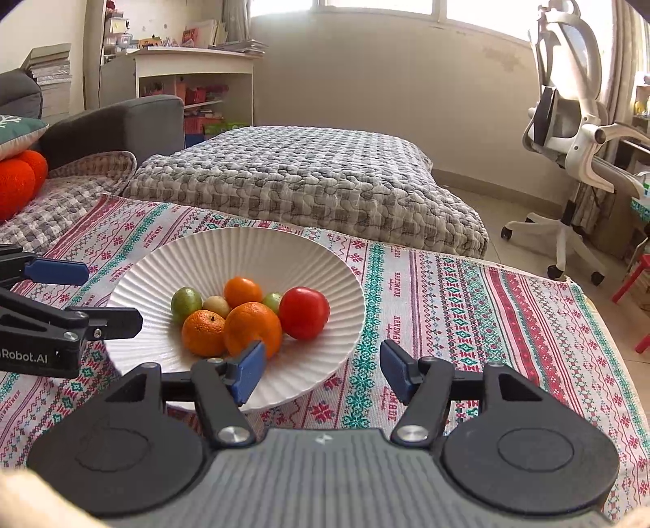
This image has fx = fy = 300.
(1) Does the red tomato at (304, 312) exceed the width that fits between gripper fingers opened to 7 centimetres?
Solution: No.
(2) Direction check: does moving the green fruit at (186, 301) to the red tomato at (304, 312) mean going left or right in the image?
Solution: Right.
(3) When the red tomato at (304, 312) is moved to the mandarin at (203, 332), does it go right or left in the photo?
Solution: Left.
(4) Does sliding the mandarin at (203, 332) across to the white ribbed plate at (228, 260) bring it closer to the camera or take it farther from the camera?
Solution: Farther.
